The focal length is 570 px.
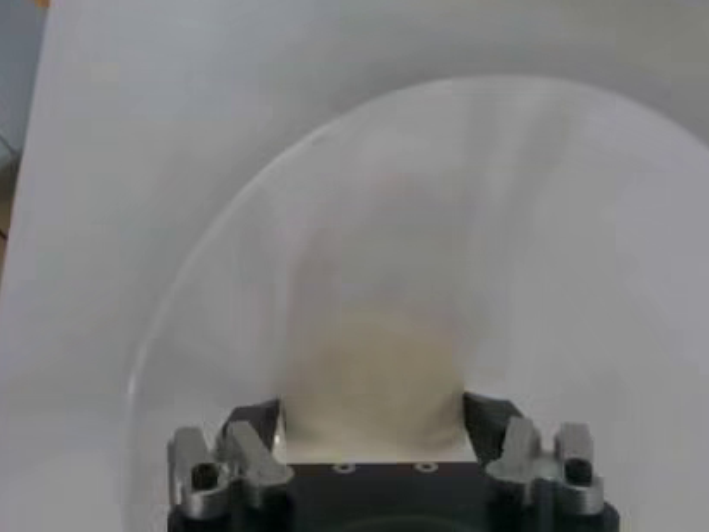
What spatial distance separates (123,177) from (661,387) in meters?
0.252

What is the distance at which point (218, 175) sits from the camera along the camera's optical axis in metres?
0.228

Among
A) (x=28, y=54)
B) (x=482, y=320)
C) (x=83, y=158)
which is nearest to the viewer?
(x=83, y=158)

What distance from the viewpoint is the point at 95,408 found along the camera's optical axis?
8.65 inches

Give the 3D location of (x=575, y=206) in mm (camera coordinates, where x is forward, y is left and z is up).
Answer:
(244, -94, 25)

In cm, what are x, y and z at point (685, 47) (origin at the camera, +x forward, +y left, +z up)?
(26.8, -15.5, 10.2)

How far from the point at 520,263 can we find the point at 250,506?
152 millimetres

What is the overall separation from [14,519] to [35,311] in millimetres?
81

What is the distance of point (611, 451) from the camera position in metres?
0.258

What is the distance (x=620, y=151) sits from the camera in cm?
24.0

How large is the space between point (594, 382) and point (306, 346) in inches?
5.13

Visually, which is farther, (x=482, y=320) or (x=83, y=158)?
(x=482, y=320)

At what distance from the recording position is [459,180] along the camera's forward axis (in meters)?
0.233

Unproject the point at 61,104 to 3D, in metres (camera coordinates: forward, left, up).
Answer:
(0.216, 0.112, 0.062)

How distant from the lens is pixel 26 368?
0.704 feet

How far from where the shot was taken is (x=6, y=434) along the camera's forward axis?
0.213m

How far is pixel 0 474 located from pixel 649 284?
0.281 meters

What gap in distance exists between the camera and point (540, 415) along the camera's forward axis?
0.251 metres

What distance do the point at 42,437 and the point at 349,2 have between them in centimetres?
21.3

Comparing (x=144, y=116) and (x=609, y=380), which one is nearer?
(x=144, y=116)

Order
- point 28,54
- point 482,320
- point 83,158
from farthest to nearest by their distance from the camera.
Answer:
point 28,54, point 482,320, point 83,158

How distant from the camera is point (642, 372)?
0.849ft
